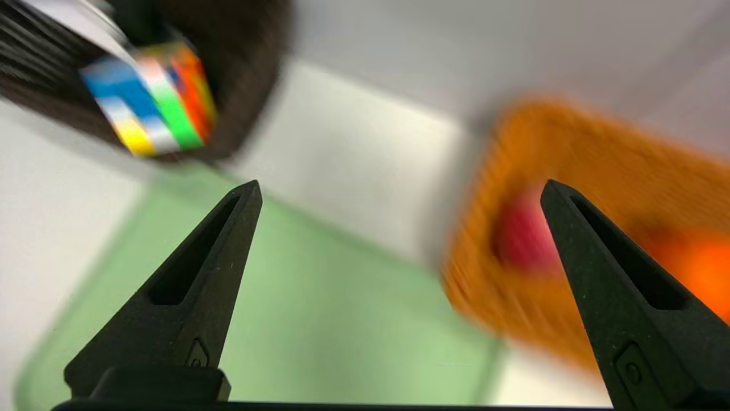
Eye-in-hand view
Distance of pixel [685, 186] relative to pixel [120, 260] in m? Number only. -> 0.526
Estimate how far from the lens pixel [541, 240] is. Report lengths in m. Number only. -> 0.298
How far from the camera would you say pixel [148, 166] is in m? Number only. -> 0.406
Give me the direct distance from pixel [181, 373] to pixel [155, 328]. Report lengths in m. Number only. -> 0.015
